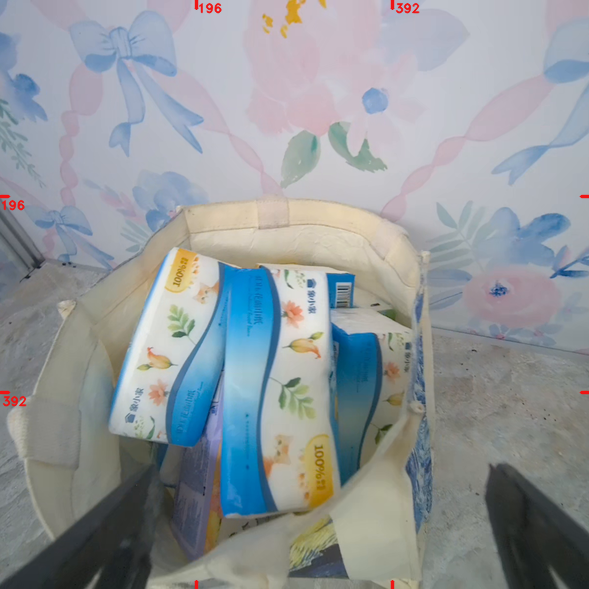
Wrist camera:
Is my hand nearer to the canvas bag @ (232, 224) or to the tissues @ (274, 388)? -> The tissues.
